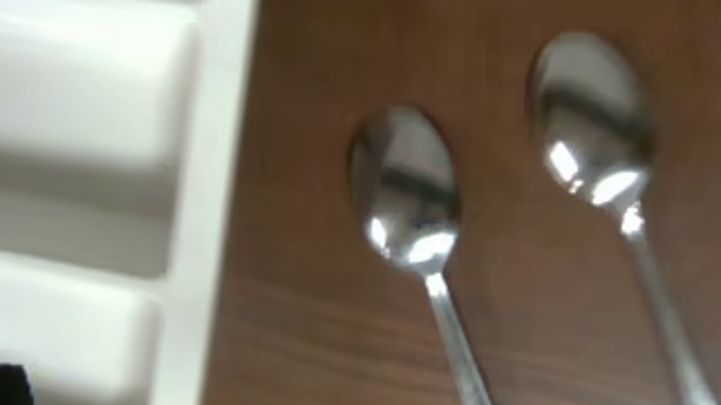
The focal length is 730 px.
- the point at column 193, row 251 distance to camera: 10.3 in
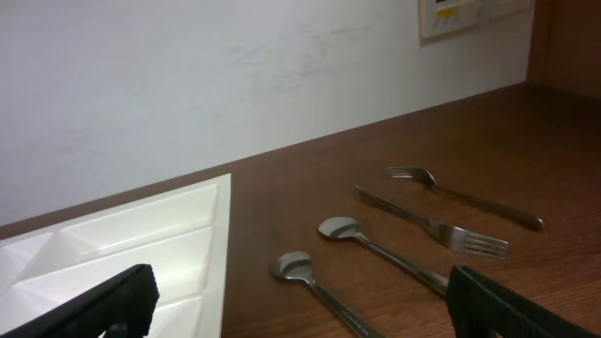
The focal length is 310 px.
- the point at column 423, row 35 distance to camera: 22.1 in
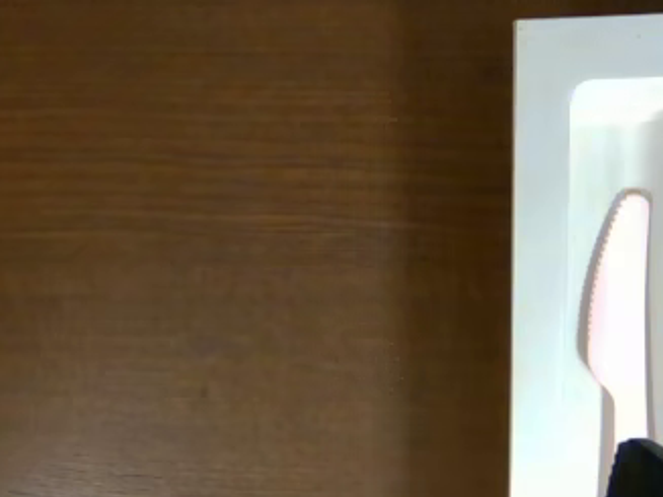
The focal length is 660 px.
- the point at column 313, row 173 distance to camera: 10.5 in
